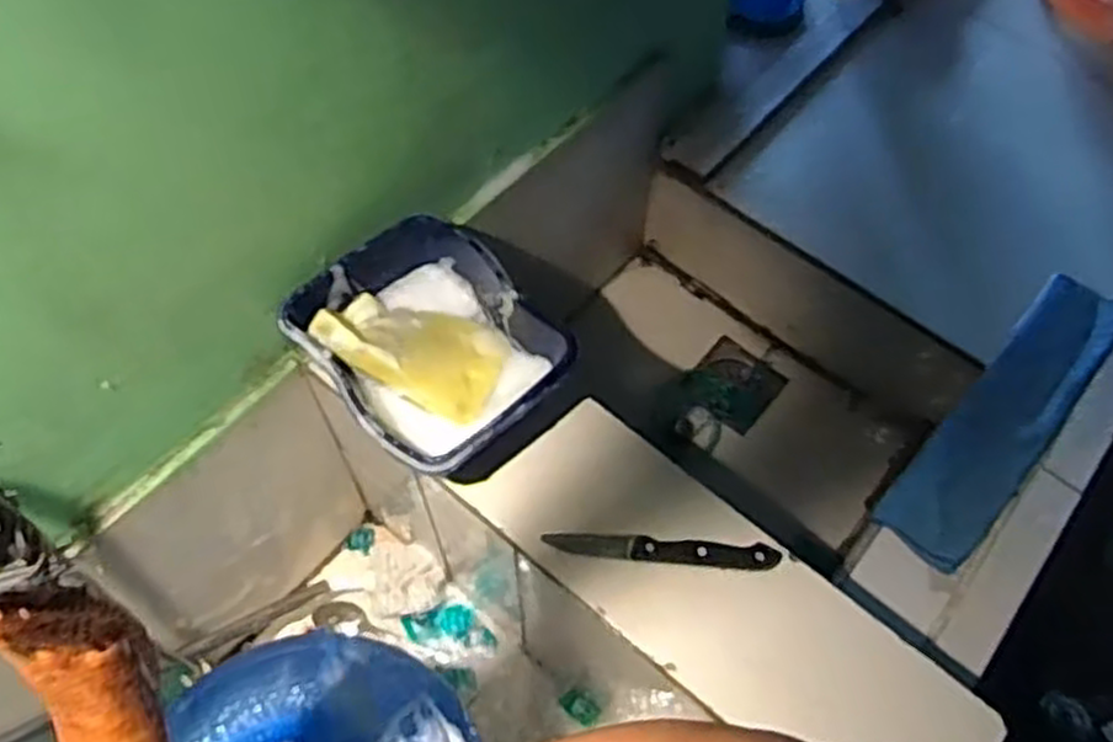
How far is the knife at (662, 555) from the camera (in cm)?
70.5
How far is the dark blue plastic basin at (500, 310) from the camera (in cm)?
73.2
